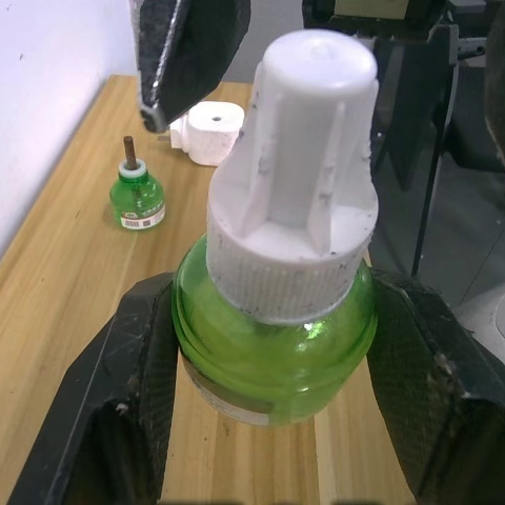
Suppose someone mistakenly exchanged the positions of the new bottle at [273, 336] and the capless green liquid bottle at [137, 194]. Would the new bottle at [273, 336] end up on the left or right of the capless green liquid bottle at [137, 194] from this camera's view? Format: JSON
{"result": "left"}
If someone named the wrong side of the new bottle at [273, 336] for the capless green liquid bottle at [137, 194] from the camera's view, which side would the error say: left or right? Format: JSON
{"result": "right"}
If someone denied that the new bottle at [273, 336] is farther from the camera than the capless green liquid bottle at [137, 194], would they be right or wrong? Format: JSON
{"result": "right"}
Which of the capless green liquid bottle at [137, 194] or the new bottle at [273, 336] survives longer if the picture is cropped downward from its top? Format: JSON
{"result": "the new bottle"}
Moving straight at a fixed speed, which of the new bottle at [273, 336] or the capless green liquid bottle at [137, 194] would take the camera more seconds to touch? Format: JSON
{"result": "the capless green liquid bottle"}
